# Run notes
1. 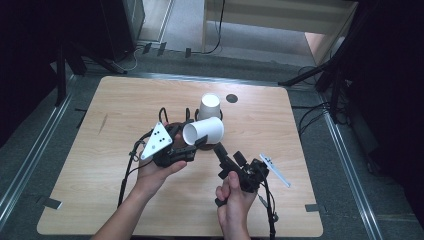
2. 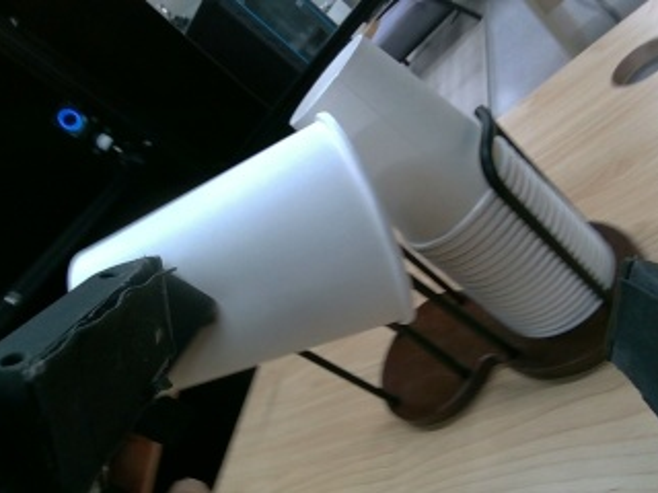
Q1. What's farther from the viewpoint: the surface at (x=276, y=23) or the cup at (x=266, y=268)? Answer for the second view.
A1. surface at (x=276, y=23)

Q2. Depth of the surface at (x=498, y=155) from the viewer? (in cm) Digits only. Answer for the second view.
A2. 21.0

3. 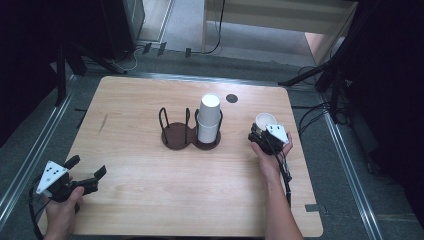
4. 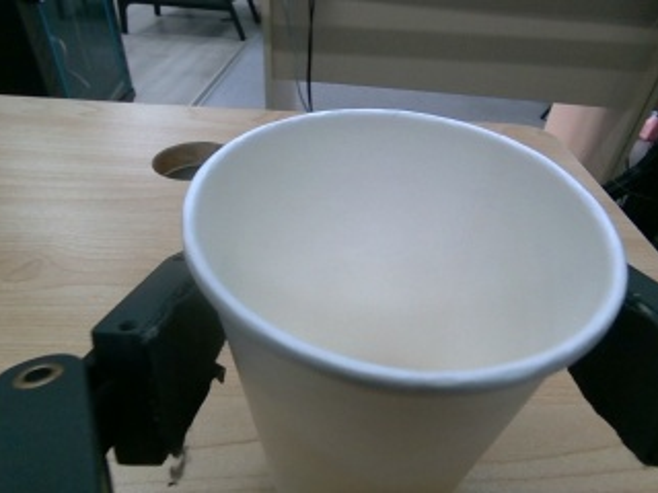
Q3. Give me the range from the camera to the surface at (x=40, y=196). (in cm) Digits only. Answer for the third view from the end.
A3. 126.8

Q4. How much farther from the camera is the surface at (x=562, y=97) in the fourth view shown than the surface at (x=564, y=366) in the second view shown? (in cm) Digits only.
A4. 114.4

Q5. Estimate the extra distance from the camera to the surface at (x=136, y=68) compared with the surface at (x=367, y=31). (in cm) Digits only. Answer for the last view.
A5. 117.8

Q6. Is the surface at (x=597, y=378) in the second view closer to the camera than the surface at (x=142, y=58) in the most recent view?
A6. Yes

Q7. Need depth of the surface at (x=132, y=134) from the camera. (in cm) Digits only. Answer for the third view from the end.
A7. 133.3

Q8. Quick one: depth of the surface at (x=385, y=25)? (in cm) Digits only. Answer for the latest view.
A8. 128.7

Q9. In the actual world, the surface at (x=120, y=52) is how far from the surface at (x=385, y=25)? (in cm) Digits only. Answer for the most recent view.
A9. 128.4

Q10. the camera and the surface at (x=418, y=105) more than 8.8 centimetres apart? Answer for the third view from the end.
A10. Yes

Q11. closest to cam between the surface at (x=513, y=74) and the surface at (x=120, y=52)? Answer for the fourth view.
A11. surface at (x=513, y=74)

